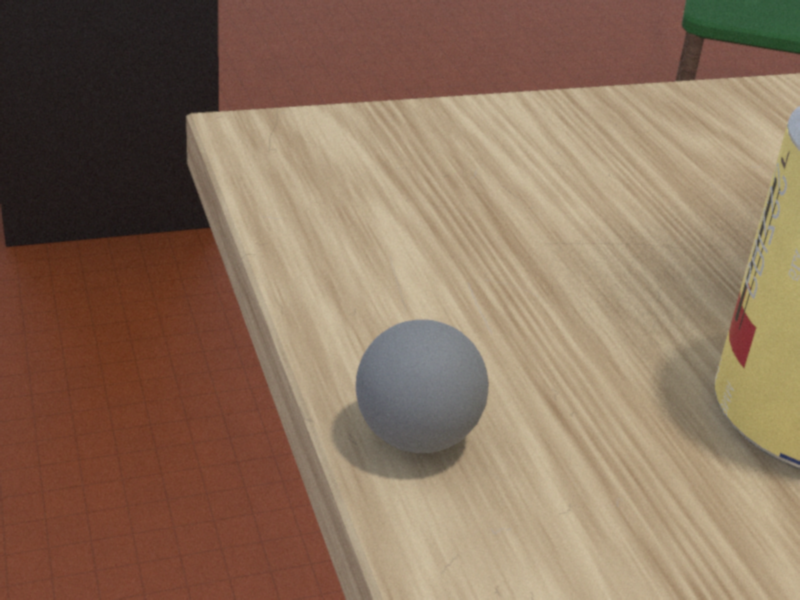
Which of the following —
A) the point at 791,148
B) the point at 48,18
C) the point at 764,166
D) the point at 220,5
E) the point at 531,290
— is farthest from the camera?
the point at 220,5

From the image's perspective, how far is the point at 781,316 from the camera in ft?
1.24

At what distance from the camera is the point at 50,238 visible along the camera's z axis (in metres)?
2.17

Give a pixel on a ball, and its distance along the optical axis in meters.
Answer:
(422, 386), 0.365 meters

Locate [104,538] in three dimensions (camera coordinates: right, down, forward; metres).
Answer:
(-0.392, 0.316, 1.596)

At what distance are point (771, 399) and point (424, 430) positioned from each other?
11.5 centimetres

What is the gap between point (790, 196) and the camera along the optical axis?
0.36 meters

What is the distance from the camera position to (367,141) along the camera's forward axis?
574 mm

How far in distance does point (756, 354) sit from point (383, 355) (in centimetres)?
12.3

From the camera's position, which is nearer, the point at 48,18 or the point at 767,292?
the point at 767,292

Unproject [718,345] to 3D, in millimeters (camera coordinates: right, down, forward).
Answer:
(121, 17, 456)

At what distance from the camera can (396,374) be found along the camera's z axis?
14.47 inches

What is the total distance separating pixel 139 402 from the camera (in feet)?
6.01

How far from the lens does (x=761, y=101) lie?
0.65m

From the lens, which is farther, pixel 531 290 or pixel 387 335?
pixel 531 290

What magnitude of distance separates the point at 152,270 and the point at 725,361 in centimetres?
180.6

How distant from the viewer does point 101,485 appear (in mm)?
1677
